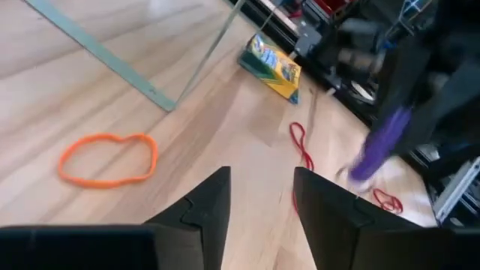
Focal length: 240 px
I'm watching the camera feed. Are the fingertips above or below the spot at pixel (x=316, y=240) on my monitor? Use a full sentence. The fingertips appear above the spot at pixel (x=316, y=240) in the picture.
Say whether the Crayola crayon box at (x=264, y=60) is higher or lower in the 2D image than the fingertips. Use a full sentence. The Crayola crayon box at (x=264, y=60) is higher in the 2D image.
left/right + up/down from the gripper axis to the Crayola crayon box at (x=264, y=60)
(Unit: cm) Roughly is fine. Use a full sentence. The sideways and vertical offset from the gripper's axis to the Crayola crayon box at (x=264, y=60) is 2 cm right and 4 cm up.
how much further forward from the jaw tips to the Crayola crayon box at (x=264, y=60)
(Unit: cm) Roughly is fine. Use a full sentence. For the fingertips to be even with the Crayola crayon box at (x=264, y=60), the arm must advance 29 cm.
